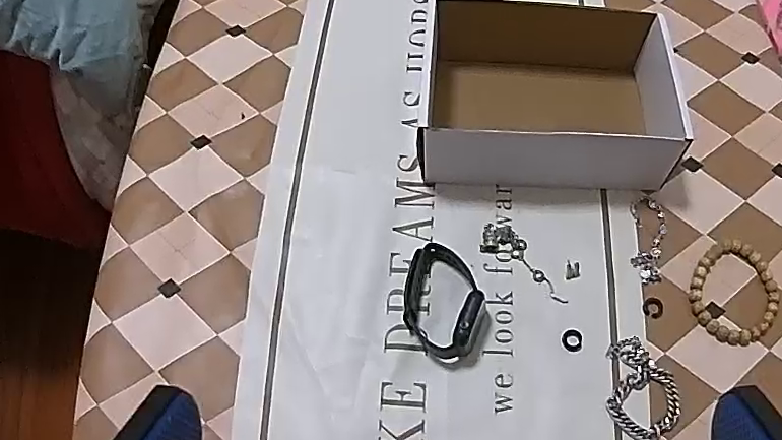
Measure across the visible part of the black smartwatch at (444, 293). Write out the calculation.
True size: about 7.0 cm
Endpoints: (426, 353), (457, 255)
Apparent size = sqrt((457 - 426)^2 + (353 - 255)^2) = 103 px
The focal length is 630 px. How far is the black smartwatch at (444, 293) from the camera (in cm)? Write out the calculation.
Depth = focal length * true size / apparent size = 630 * 7.0 / 103 = 42.8 cm
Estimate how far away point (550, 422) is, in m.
0.378
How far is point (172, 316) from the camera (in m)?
0.400
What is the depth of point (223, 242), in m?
0.428
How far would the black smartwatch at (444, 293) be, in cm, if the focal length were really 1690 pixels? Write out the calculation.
Depth = focal length * true size / apparent size = 1690 * 7.0 / 103 = 114.9 cm
